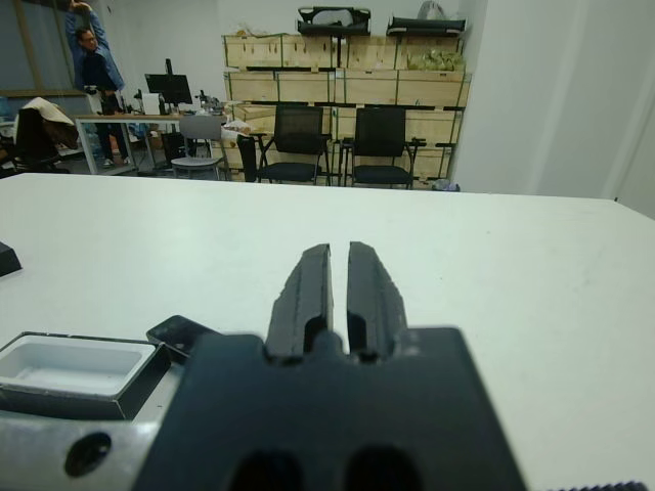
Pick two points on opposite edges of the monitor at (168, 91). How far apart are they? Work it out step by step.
Real size ~ 28.7 cm
Edges: (168, 75), (168, 102)
Size in the image = 102 - 75 = 27 px
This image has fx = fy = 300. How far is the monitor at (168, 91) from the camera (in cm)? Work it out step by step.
Distance from the camera = focal length * real size / size in the image = 300 * 28.7 / 27 = 318.9 cm
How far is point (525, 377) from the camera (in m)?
0.214
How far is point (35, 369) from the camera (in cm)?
20.2
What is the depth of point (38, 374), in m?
0.199
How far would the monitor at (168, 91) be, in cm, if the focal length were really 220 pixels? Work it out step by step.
Distance from the camera = focal length * real size / size in the image = 220 * 28.7 / 27 = 233.9 cm
